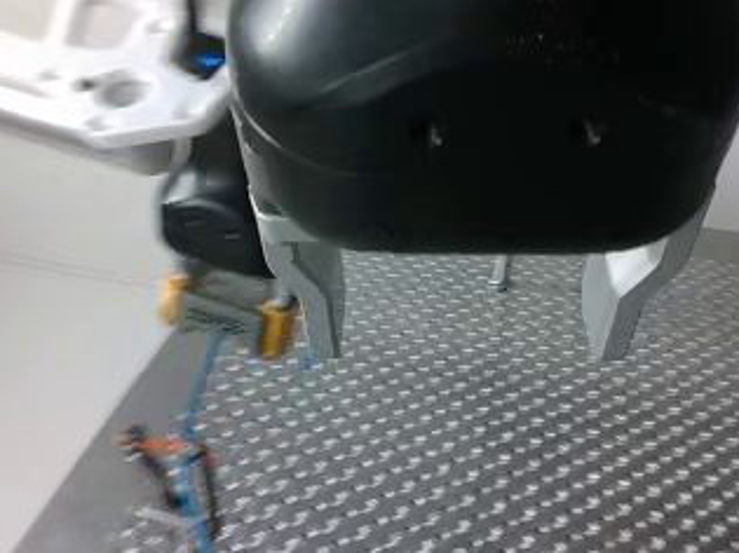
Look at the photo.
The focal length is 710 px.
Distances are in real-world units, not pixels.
### What is the Euclidean distance between the spot at <106, 190> and the spot at <374, 338>? A rough figure will do.
Roughly 1.1m in a straight line.

### Please tell me the depth of the spot at <529, 469> as seen from the camera. A rough figure will do.
0.5m or so.

### Say the depth of the spot at <374, 338>. A rough figure will do.
Looks like 0.6m.

### For this image, is the spot at <31, 394> less than 2.8m away from the camera?
yes

### I'd like to know the distance between the spot at <31, 394> and the spot at <728, 298>. A rough figure will do.
Roughly 1.3m in a straight line.

### Compute the depth of the spot at <118, 324> in camera coordinates. A rough figure will do.
The camera is 1.6m from the spot at <118, 324>.

### Let me know the depth of the spot at <728, 298>. A rough figure will do.
Somewhere near 0.6m.

### Distance of the spot at <29, 401> from the lens? A rough figure will do.
About 1.4m.

